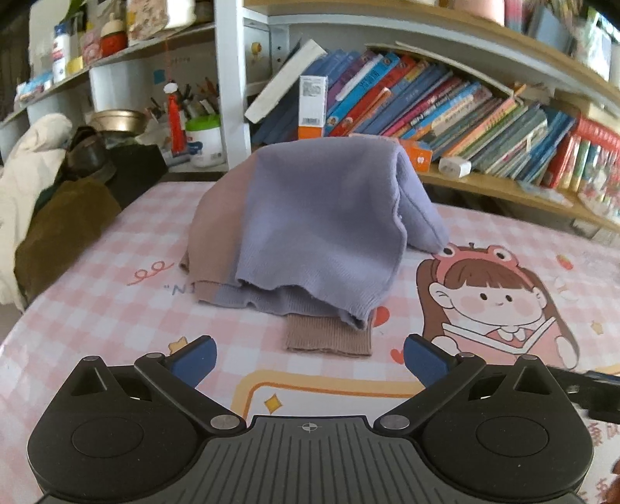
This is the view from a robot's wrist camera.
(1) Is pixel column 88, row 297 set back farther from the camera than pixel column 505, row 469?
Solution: yes
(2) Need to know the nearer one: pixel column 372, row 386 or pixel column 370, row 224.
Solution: pixel column 372, row 386
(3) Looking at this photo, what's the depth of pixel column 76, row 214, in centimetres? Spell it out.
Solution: thirty-two centimetres
